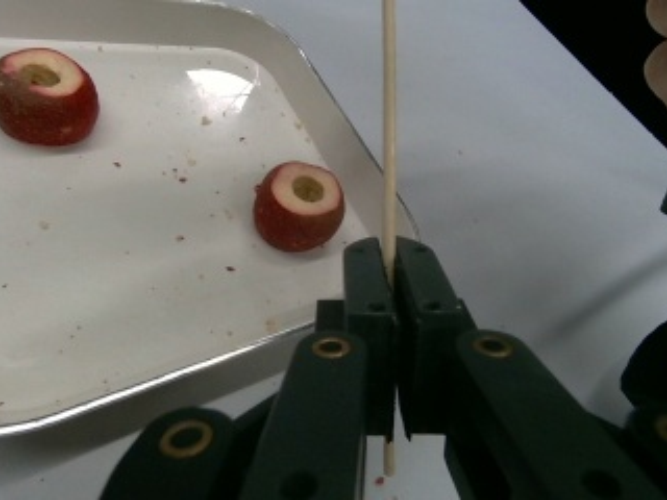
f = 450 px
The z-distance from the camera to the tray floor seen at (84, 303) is 12.2 cm.
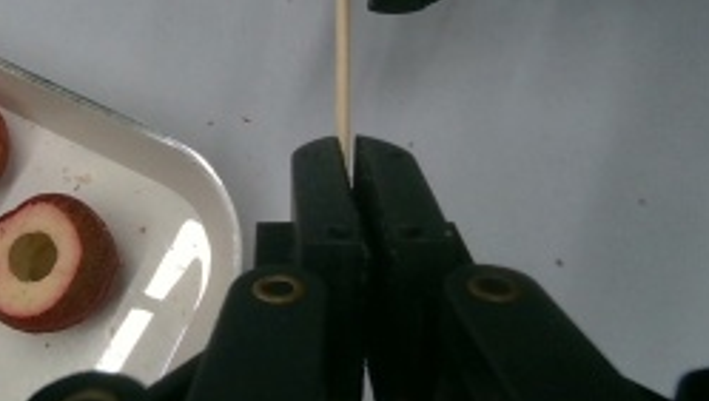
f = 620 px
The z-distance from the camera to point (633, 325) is 16.2 cm.
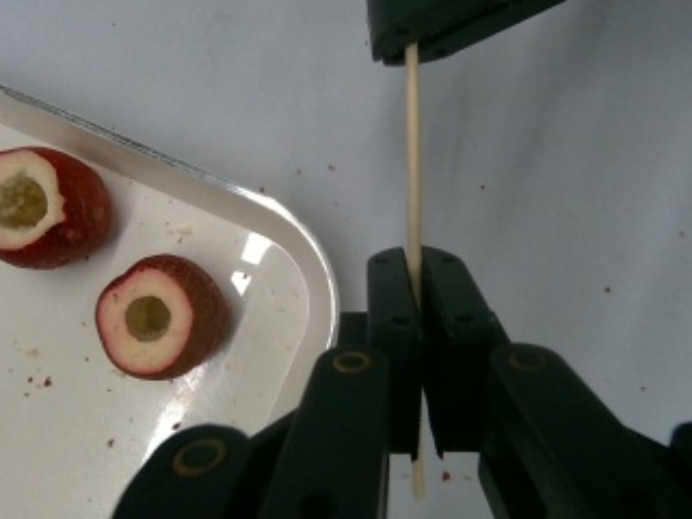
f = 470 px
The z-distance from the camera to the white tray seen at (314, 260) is 12.1 cm.
